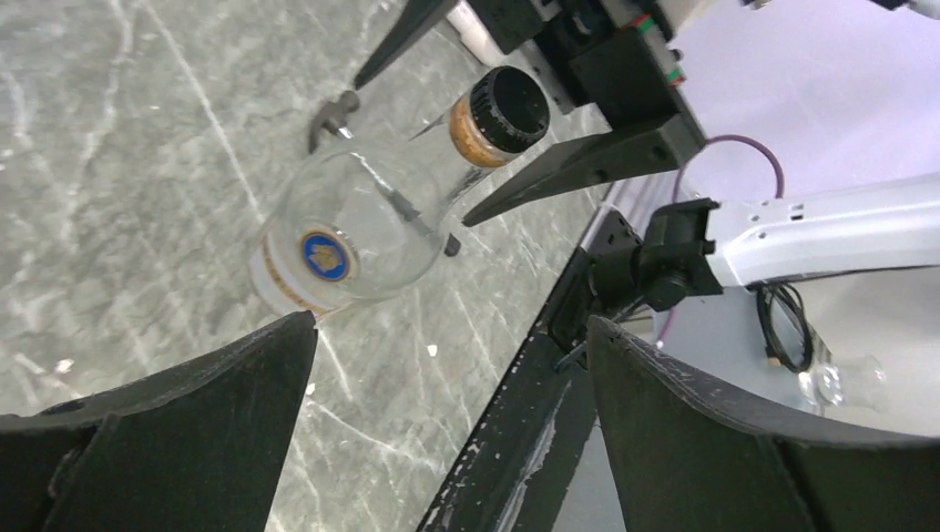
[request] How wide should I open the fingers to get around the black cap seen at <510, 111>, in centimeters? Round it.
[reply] Just about 3 cm.
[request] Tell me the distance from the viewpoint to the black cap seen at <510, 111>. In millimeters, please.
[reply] It's 157 mm away.
